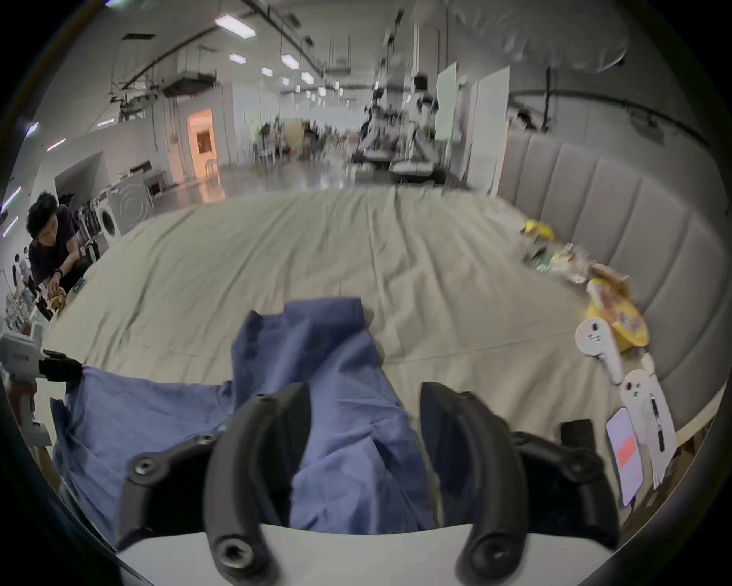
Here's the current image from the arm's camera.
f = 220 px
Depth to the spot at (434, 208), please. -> 54.6 cm
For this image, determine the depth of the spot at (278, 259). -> 36.6 cm
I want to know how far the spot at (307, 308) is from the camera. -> 24.3 cm
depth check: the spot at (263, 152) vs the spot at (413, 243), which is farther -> the spot at (263, 152)
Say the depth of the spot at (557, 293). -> 30.8 cm
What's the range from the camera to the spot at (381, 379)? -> 21.0 cm
